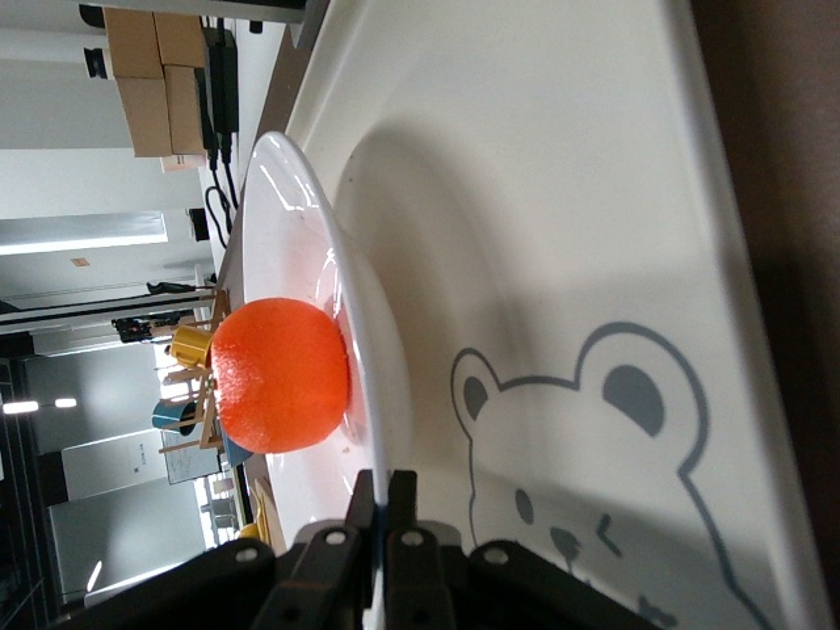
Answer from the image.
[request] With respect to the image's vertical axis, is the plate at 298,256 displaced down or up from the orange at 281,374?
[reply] up
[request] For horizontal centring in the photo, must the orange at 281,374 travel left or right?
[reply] right
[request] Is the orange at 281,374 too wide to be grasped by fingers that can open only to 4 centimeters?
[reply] yes
